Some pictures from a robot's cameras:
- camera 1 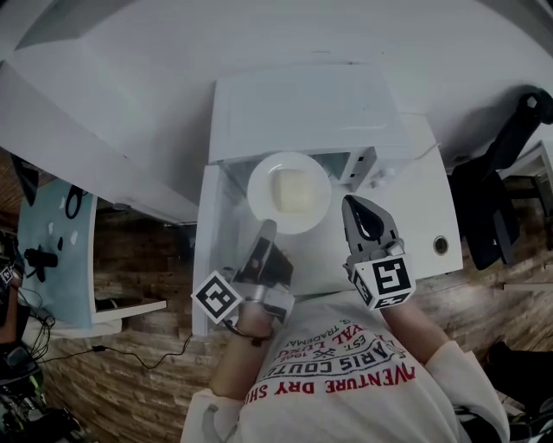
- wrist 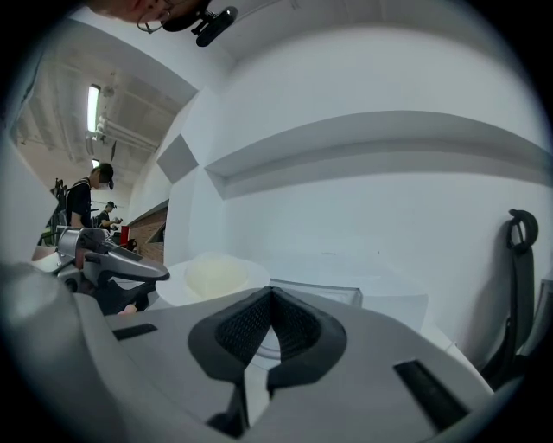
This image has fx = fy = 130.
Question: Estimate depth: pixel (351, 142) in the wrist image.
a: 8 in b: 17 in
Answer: b: 17 in

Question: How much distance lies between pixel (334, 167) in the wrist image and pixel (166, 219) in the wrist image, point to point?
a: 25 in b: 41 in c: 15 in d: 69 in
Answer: b: 41 in

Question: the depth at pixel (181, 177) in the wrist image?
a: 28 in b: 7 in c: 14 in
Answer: a: 28 in

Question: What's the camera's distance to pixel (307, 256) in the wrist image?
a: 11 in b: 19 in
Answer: b: 19 in

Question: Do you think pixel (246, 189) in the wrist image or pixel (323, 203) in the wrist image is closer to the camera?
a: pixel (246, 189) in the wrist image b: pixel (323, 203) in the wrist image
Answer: b: pixel (323, 203) in the wrist image

